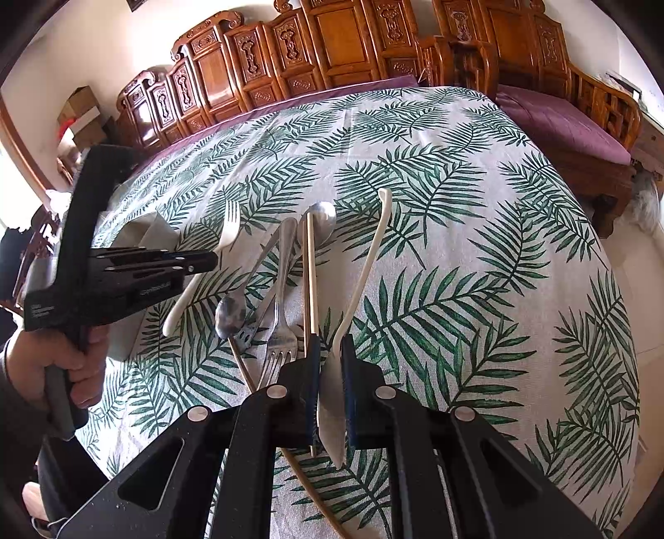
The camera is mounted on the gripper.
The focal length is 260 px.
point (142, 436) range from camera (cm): 17
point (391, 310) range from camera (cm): 19
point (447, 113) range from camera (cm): 35
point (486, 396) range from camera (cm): 13
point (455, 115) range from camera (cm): 34
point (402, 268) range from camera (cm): 21
